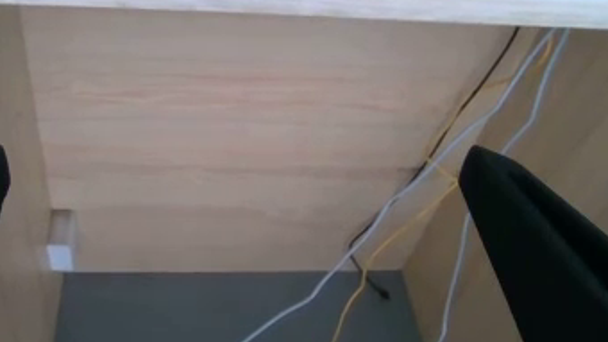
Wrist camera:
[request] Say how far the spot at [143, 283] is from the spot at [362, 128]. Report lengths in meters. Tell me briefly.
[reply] 0.543 m or so.
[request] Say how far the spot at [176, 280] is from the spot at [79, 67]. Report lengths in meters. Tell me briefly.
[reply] 0.543 m or so.
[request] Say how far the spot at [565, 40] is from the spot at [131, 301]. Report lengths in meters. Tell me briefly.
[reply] 0.858 m or so.
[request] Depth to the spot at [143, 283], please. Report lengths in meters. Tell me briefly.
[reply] It's about 1.165 m away.
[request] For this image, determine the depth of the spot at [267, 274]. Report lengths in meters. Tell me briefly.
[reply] That's 1.241 m.
